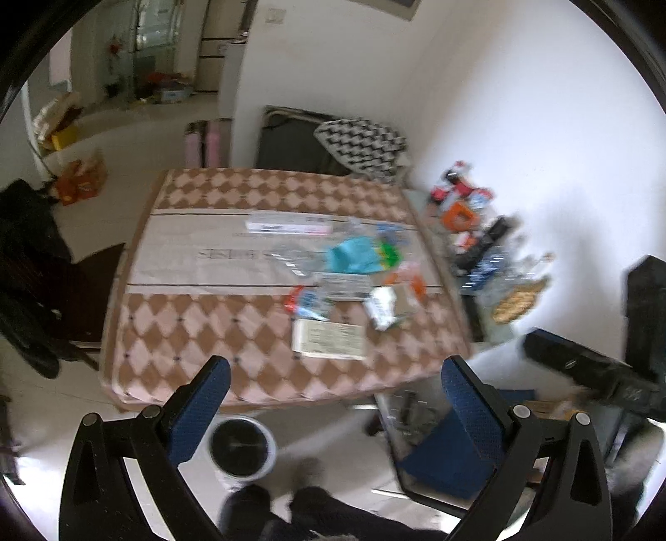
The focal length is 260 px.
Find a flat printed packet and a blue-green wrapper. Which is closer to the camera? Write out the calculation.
Flat printed packet: at (329, 339), depth ≈ 45.4 cm
Blue-green wrapper: at (350, 256), depth ≈ 57.7 cm
Depths: 45.4 < 57.7
Closer to the camera: flat printed packet
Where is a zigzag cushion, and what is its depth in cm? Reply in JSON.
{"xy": [362, 146], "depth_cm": 116.6}
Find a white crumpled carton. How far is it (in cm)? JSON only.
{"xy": [381, 306], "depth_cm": 48.0}
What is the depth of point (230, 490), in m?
0.751
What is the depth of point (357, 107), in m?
1.131
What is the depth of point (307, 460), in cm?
93.4
